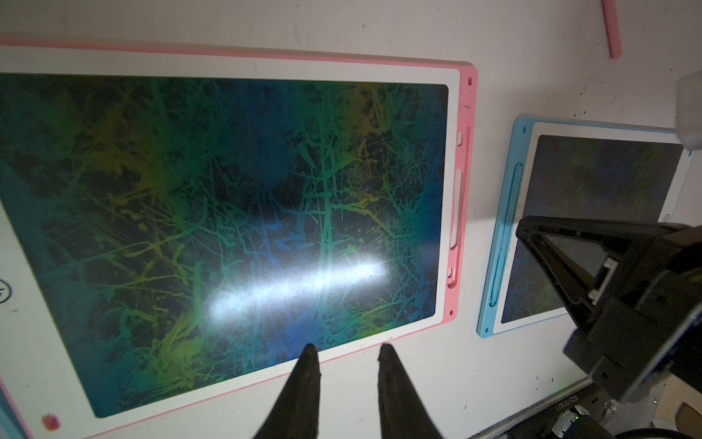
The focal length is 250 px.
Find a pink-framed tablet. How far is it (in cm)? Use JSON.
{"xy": [235, 195], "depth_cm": 13.8}
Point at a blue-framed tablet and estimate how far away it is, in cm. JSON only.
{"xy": [581, 169], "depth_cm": 22.9}
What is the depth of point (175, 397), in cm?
15.4
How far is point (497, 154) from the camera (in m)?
0.20
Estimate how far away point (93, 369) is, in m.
0.14
